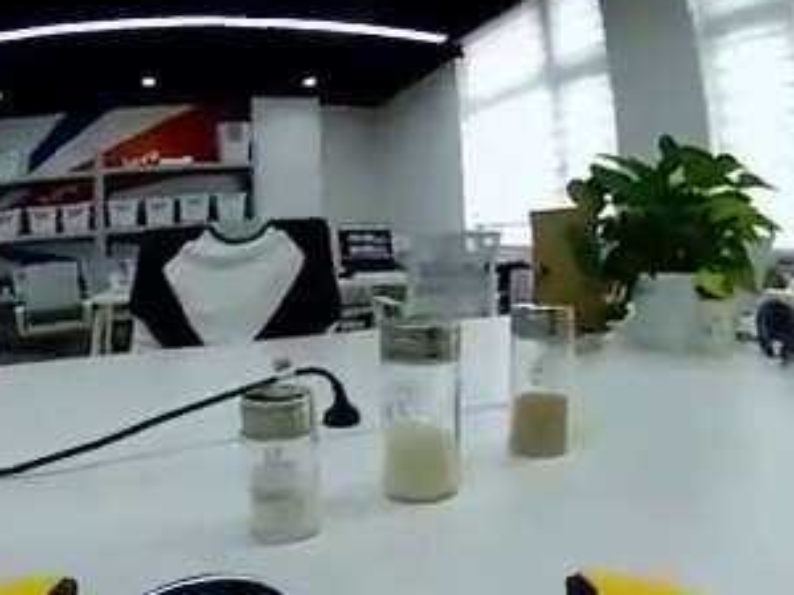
The potted plant at pixel (670,223) and the seasoning bottle at pixel (419,345) differ in depth, and the closer of them is the seasoning bottle.
Width-wise, the seasoning bottle at pixel (419,345) comes in at 5cm.
The span of the seasoning bottle at pixel (419,345) along its longest direction is 12cm.
